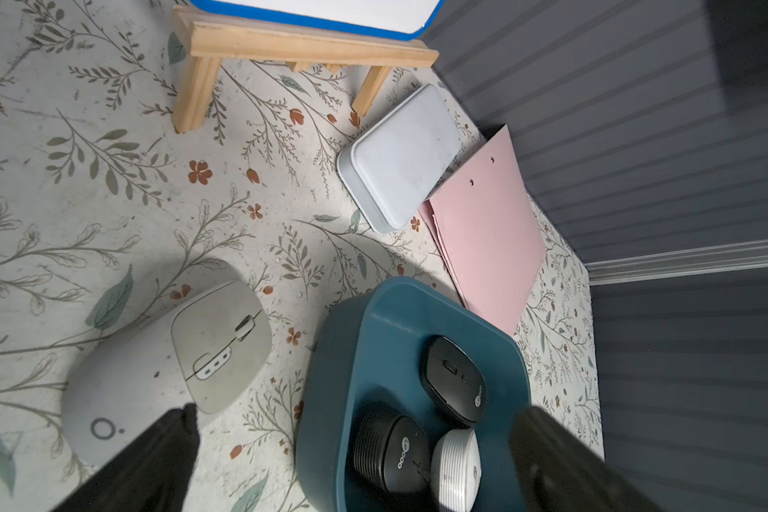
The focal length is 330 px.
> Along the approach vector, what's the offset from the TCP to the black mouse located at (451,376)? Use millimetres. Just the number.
173
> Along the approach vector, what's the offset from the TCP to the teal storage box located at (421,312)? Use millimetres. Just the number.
179
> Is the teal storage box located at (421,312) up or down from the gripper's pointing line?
down
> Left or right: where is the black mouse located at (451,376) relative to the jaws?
right
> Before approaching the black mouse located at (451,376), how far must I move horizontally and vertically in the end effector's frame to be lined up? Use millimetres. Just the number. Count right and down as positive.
[101, 178]
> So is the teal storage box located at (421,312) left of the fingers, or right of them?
right
